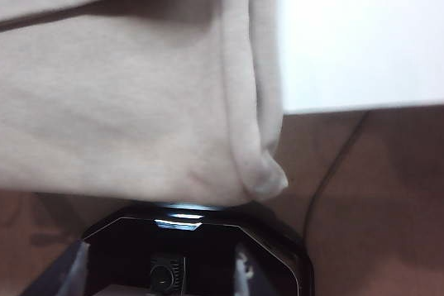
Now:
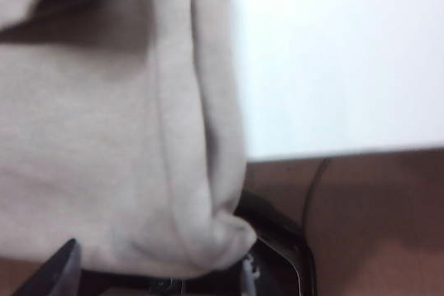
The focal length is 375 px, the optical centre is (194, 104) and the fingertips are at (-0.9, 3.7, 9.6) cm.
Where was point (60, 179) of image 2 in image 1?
[126, 125]
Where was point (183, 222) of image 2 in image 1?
[239, 148]
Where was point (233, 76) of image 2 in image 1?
[276, 44]
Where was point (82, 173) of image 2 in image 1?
[145, 119]
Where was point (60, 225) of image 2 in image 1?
[122, 163]
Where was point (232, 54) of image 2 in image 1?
[277, 27]
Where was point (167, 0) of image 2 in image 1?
out of view
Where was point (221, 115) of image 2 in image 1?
[265, 74]
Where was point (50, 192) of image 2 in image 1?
[116, 135]
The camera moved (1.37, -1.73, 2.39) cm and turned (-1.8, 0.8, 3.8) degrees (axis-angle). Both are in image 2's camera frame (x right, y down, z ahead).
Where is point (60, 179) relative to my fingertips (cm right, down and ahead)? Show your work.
Same point in image 1: (126, 125)
Lens distortion: small
Corrected for the turn = (126, 125) rotated by (1.8, -0.8, -3.8) degrees = (122, 118)
Disparity in x = 122 - 60 = 62 px
Pixels from centre = 122 - 194 = -72 px
Depth = (focal length * move right - pixels from centre * move ahead) / disparity = (375 * 1.37 - (-72) * 2.39) / 62 = (513.75 - (-172.08)) / 62 = 685.83 / 62 = 11.1 cm
Right of the camera = (x - centre x) * depth / focal length = (60 - 194) * 11.1 / 375 = -4.0 cm
Down from the camera = (y - centre y) * depth / focal length = (179 - 104) * 11.1 / 375 = 2.2 cm
Offset = (right, down, depth) - fingertips = (-4.0, 2.2, 11.1) - (-0.9, 3.7, 9.6) = (-3.1, -1.5, 1.5) cm
Would closing now pinch that exact spot? no
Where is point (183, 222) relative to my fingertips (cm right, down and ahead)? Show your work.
Same point in image 1: (239, 148)
Lens distortion: small
Corrected for the turn = (239, 148) rotated by (1.8, -0.8, -3.8) degrees = (236, 133)
Disparity in y = 133 - 222 = -89 px
Pixels from centre = 133 - 104 = 29 px
Depth = (focal length * move down - pixels from centre * move ahead) / disparity = (375 * (-1.73) - 29 * 2.39) / (-89) = (-648.75 - 69.31) / (-89) = -718.06 / (-89) = 8.1 cm
Right of the camera = (x - centre x) * depth / focal length = (183 - 194) * 8.1 / 375 = -0.2 cm
Down from the camera = (y - centre y) * depth / focal length = (222 - 104) * 8.1 / 375 = 2.5 cm
Offset = (right, down, depth) - fingertips = (-0.2, 2.5, 8.1) - (-0.9, 3.7, 9.6) = (0.7, -1.2, -1.5) cm
Would closing now pinch that exact spot? no
